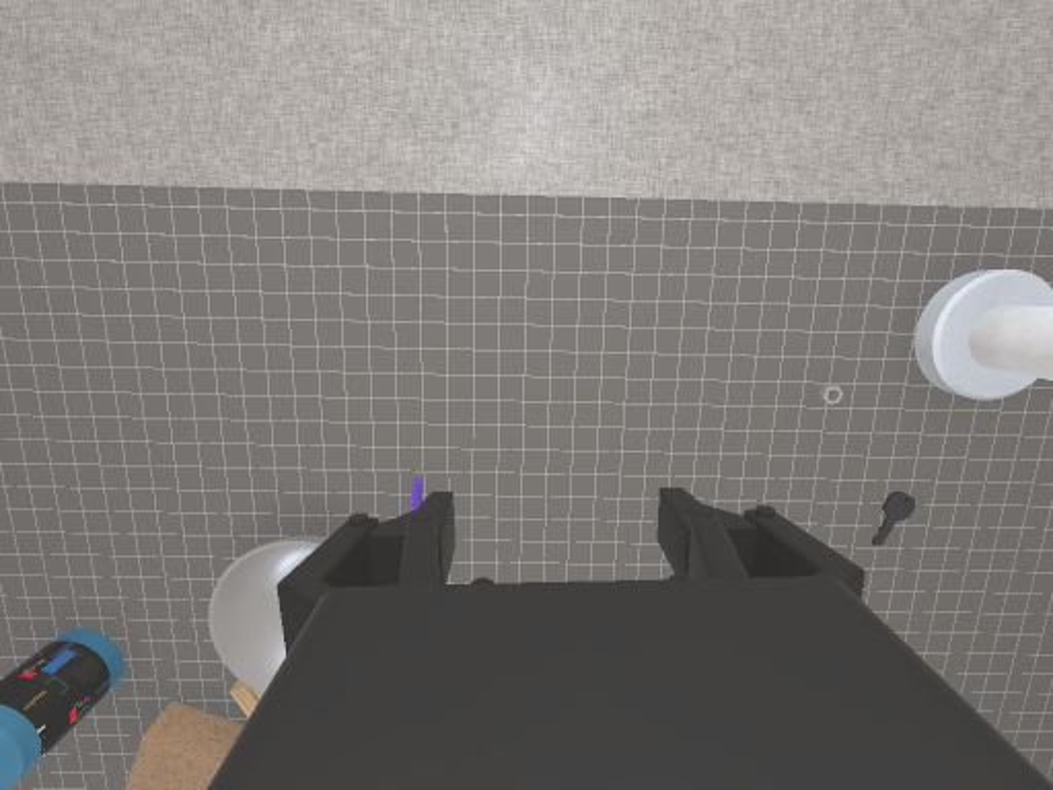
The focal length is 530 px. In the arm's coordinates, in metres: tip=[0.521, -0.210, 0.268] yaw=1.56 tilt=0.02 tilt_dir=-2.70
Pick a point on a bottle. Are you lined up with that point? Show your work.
Bottle: pixel (52, 696)
Where the gripper would land: (536, 374)
Offset right in the image ~ -0.345 m
Offset up in the image ~ -0.217 m
Image right, in the arm's axes = (cos(yaw), sin(yaw)) = (cos(1.56), sin(1.56)) = (0.011, 1.000)
Image up, in the arm's axes = (-sin(yaw), cos(yaw)) = (-1.000, 0.011)
Move = offset right * image right + offset up * image up = -0.345 * (0.011, 1.000) + (-0.217) * (-1.000, 0.011) = (0.213, -0.347) m
New position = tip + move = (0.521, -0.210) + (0.213, -0.347) = (0.734, -0.557) m
Distance to move = sqrt(0.213**2 + (-0.347)**2) = 0.407 m
Lined up (within 0.02 m)? 0.407 >= 0.02, so no
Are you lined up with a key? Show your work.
Key: pixel (893, 515)
Where the gripper would land: (536, 374)
Offset right in the image ~ 0.273 m
Offset up in the image ~ -0.113 m
Image right, in the arm's axes = (cos(yaw), sin(yaw)) = (cos(1.56), sin(1.56)) = (0.011, 1.000)
Image up, in the arm's axes = (-sin(yaw), cos(yaw)) = (-1.000, 0.011)
Move = offset right * image right + offset up * image up = 0.273 * (0.011, 1.000) + (-0.113) * (-1.000, 0.011) = (0.116, 0.272) m
New position = tip + move = (0.521, -0.210) + (0.116, 0.272) = (0.637, 0.062) m
Distance to move = sqrt(0.116**2 + 0.272**2) = 0.296 m
Lined up (within 0.02 m)? 0.296 >= 0.02, so no
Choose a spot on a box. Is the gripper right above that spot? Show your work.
Box: pixel (182, 749)
Where the gripper would land: (536, 374)
Offset right in the image ~ -0.277 m
Offset up in the image ~ -0.284 m
Image right, in the arm's axes = (cos(yaw), sin(yaw)) = (cos(1.56), sin(1.56)) = (0.011, 1.000)
Image up, in the arm's axes = (-sin(yaw), cos(yaw)) = (-1.000, 0.011)
Move = offset right * image right + offset up * image up = -0.277 * (0.011, 1.000) + (-0.284) * (-1.000, 0.011) = (0.281, -0.280) m
New position = tip + move = (0.521, -0.210) + (0.281, -0.280) = (0.802, -0.490) m
Distance to move = sqrt(0.281**2 + (-0.280)**2) = 0.397 m
Lined up (within 0.02 m)? 0.397 >= 0.02, so no
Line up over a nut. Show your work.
Nut: pixel (836, 393)
Where the gripper would land: (536, 374)
Offset right in the image ~ 0.219 m
Offset up in the image ~ -0.018 m
Image right, in the arm's axes = (cos(yaw), sin(yaw)) = (cos(1.56), sin(1.56)) = (0.011, 1.000)
Image up, in the arm's axes = (-sin(yaw), cos(yaw)) = (-1.000, 0.011)
Move = offset right * image right + offset up * image up = 0.219 * (0.011, 1.000) + (-0.018) * (-1.000, 0.011) = (0.020, 0.219) m
New position = tip + move = (0.521, -0.210) + (0.020, 0.219) = (0.541, 0.009) m
Distance to move = sqrt(0.020**2 + 0.219**2) = 0.220 m
Lined up already (within 0.02 m)? 0.220 >= 0.02, so no
